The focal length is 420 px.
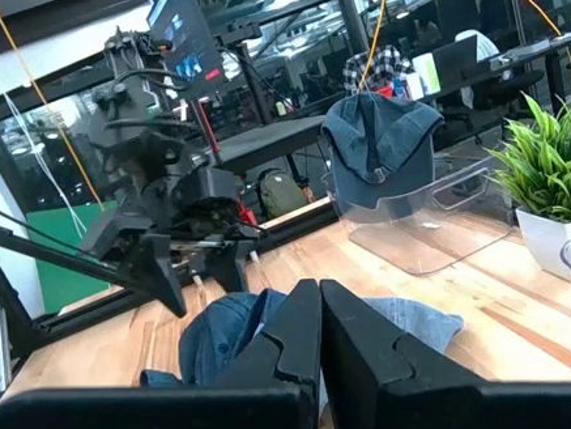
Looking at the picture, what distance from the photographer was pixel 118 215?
387 mm

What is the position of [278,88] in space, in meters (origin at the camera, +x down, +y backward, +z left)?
(-1.025, -3.489, 0.052)

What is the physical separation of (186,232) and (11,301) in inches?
18.30

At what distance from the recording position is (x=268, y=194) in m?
2.940

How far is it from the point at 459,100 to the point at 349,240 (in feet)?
7.830

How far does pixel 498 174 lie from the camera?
427 mm

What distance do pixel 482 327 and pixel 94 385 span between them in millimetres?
463

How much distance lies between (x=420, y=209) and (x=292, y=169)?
2521 millimetres

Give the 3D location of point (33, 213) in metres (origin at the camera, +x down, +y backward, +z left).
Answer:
(-0.005, -3.304, 1.975)

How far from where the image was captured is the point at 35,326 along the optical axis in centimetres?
73.2

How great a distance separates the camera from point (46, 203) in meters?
3.426

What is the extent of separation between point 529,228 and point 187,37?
3.262ft

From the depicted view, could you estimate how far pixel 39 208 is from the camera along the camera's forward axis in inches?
134.54

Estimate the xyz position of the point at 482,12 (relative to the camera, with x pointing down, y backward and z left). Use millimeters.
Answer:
(-1720, -3647, -1682)

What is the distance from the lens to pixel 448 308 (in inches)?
16.62

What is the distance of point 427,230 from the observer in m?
0.484

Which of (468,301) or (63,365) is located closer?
(468,301)

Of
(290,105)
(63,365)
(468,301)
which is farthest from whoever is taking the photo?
(290,105)

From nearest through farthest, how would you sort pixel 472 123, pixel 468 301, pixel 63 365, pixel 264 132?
1. pixel 468 301
2. pixel 63 365
3. pixel 264 132
4. pixel 472 123

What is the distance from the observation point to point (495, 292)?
42.0 cm

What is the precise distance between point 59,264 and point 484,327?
646mm

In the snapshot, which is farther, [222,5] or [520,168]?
[222,5]
